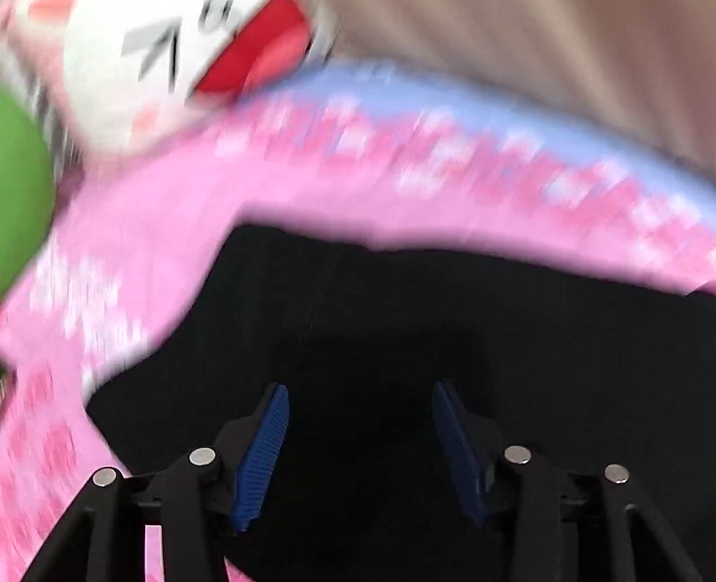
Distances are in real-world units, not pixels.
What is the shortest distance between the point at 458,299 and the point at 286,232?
0.325ft

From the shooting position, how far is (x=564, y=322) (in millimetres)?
154

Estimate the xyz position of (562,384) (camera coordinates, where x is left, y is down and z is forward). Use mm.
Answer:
(-95, 43, 139)

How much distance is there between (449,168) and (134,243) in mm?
267

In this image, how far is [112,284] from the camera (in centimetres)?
21.9

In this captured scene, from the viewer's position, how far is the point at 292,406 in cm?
14.5

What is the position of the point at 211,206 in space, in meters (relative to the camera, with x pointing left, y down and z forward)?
(0.118, -0.068, 0.261)

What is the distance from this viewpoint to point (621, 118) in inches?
10.66

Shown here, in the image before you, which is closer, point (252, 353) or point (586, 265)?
point (252, 353)

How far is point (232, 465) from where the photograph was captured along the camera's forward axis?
0.074m

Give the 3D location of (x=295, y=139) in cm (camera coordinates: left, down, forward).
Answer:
(6.0, -14.6, 31.5)

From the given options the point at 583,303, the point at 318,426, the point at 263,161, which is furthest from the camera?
the point at 263,161

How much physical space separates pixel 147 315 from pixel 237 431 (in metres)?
0.155

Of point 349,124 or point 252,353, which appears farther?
point 349,124

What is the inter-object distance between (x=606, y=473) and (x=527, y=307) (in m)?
0.110

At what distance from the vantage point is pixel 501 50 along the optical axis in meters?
0.287

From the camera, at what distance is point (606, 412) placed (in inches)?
5.06

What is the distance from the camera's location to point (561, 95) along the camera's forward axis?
295 millimetres

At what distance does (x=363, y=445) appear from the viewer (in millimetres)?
134

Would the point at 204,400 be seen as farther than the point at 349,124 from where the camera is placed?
No

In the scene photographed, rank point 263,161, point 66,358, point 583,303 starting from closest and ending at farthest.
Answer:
point 583,303, point 66,358, point 263,161

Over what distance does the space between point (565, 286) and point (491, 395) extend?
7.9 cm

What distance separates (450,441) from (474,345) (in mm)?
66
